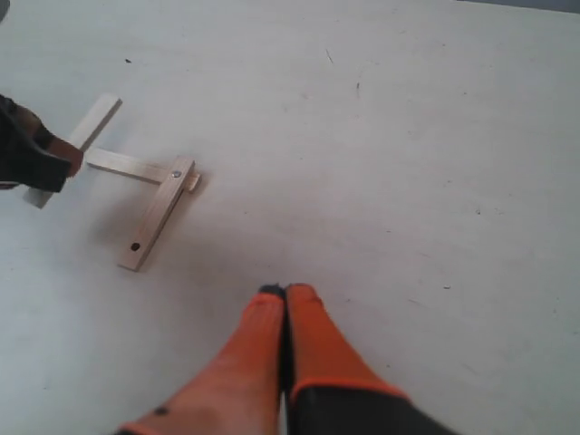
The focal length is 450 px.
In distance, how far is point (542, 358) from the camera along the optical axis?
31.2 centimetres

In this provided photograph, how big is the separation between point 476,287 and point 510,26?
34.3 cm

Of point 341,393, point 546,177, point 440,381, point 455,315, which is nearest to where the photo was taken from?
point 341,393

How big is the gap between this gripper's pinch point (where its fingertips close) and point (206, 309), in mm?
233

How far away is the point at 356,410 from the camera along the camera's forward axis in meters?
0.07

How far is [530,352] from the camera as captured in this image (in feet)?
1.03

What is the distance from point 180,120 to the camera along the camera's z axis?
17.85 inches

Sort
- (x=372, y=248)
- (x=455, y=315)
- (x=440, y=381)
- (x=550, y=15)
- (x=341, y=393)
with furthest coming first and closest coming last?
(x=550, y=15)
(x=372, y=248)
(x=455, y=315)
(x=440, y=381)
(x=341, y=393)

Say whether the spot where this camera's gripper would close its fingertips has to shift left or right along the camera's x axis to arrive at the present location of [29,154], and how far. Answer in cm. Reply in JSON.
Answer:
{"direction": "left", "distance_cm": 15.4}

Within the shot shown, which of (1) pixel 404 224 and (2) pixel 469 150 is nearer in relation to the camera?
(1) pixel 404 224

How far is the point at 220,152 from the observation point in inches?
16.83

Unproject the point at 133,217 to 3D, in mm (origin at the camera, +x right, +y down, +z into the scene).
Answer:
(-134, 17, 387)

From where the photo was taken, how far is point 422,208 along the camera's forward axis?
1.261 feet

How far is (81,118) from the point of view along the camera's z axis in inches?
18.07

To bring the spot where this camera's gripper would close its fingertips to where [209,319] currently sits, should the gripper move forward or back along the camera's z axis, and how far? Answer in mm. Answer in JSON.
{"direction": "forward", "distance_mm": 214}

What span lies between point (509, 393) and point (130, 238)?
305 mm

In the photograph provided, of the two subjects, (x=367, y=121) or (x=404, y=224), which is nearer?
(x=404, y=224)

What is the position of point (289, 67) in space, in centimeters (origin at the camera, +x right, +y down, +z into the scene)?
(0.1, -14.5, 49.6)

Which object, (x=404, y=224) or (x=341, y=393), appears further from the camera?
(x=404, y=224)

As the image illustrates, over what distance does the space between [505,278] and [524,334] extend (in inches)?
1.71

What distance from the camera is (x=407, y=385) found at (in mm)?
304

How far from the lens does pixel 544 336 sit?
0.32 meters

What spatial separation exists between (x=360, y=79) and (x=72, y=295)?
34.4 cm

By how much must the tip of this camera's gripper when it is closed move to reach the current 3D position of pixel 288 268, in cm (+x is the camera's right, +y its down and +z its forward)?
(0.0, 2.4, 23.6)

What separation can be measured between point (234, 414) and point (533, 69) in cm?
52.5

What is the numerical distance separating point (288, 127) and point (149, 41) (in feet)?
0.71

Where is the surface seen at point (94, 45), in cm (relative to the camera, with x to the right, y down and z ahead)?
(-22.7, -17.8, 52.7)
